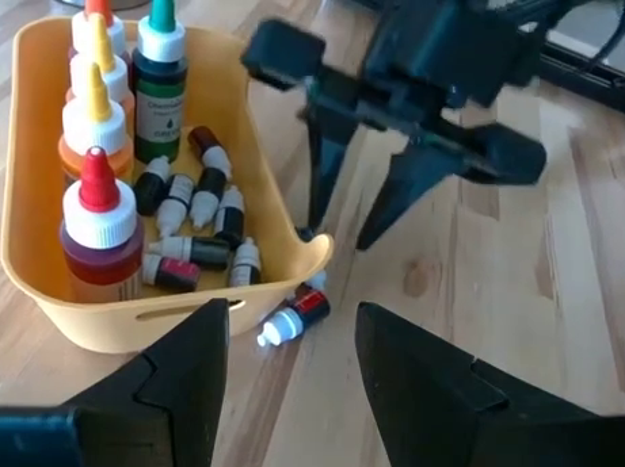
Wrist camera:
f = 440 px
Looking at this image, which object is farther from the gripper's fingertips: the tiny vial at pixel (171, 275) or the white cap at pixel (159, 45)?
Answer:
The white cap.
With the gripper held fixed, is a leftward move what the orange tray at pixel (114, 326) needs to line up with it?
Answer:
No.
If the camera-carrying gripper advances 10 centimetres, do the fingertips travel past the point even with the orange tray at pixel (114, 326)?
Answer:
Yes.
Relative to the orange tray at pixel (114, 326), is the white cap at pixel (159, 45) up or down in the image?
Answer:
Up.
